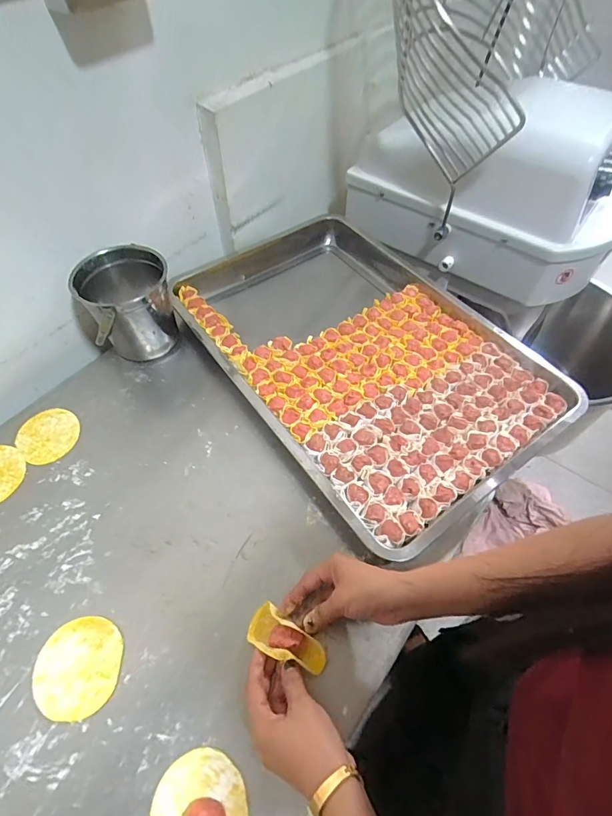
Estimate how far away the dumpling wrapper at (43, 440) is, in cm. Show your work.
Edges: (15, 437), (79, 437)
Physical size ≈ 9.2 cm
Apparent size = 79 − 15 = 64 px
Focal length ≈ 410 px
Distance from the camera = focal length × physical size ÷ apparent size = 410 × 9.2 ÷ 64 = 58.9 cm
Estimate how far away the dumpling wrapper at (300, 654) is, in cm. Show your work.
Edges: (253, 616), (321, 673)
Physical size ≈ 9.3 cm
Apparent size = √((321 − 253)² + (673 − 616)²) = 89 px
Distance from the camera = focal length × physical size ÷ apparent size = 410 × 9.3 ÷ 89 = 42.8 cm
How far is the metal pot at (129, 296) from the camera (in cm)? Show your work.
Edges: (130, 243), (131, 361)
Physical size ≈ 18.6 cm
Apparent size = √((131 − 130)² + (361 − 243)²) = 118 px
Distance from the camera = focal length × physical size ÷ apparent size = 410 × 18.6 ÷ 118 = 64.6 cm
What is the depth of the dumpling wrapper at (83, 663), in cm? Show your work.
Edges: (79, 617), (79, 722)
Physical size ≈ 11.0 cm
Apparent size = 722 − 617 = 105 px
Distance from the camera = focal length × physical size ÷ apparent size = 410 × 11.0 ÷ 105 = 43.0 cm
